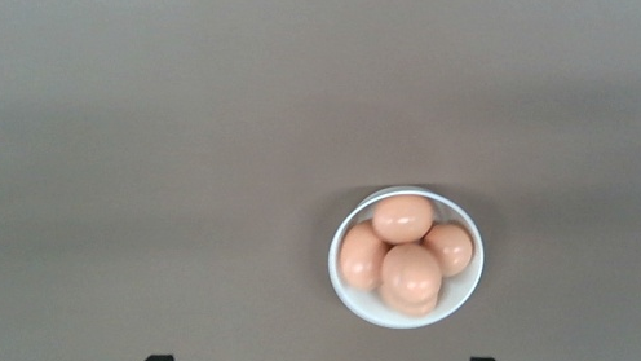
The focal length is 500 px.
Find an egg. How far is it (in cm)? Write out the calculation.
Location: (403, 216)
Endpoints: (372, 222), (433, 216)
Size in the image = sqrt((433 - 372)^2 + (222 - 216)^2) = 61 px
Actual size: about 4.9 cm
Distance = focal length * actual size / size in the image = 500 * 4.9 / 61 = 40.2 cm
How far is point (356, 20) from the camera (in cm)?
37.1
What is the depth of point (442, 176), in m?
0.414
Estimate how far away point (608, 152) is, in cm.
40.7
